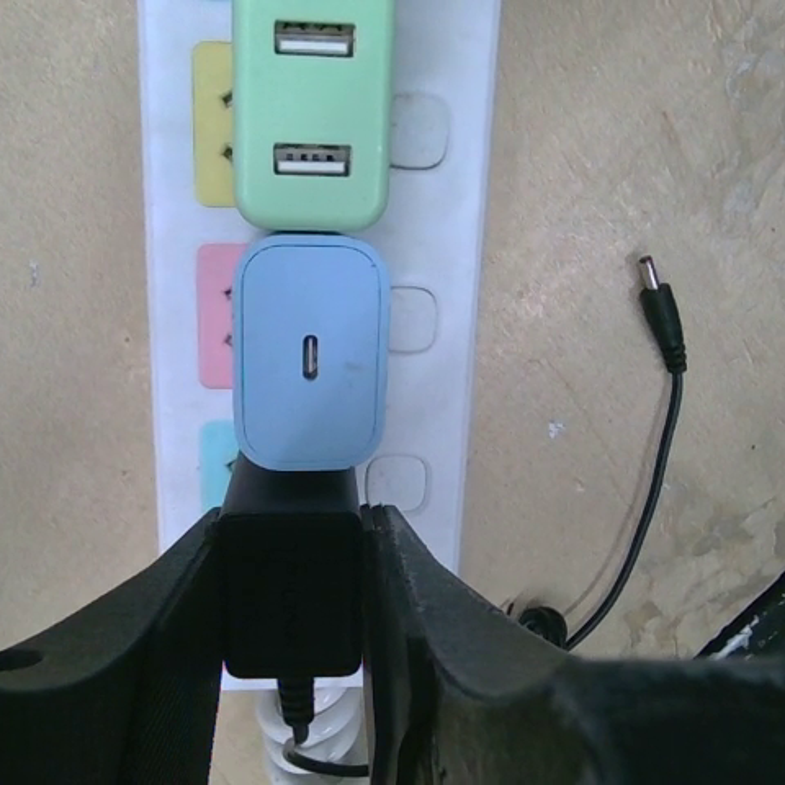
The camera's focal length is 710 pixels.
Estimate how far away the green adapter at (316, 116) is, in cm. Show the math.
Physical size: about 3.0 cm
Endpoints: (234, 116), (390, 116)
Apparent size = 390 - 234 = 156 px
Distance from the camera = focal length * physical size / apparent size = 710 * 3.0 / 156 = 13.7 cm
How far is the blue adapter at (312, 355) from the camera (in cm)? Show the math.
Physical size: about 4.7 cm
Endpoints: (312, 234), (312, 470)
Apparent size = 470 - 234 = 236 px
Distance from the camera = focal length * physical size / apparent size = 710 * 4.7 / 236 = 14.1 cm
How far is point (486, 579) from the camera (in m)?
0.22
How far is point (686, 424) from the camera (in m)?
0.21
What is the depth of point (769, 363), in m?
0.21
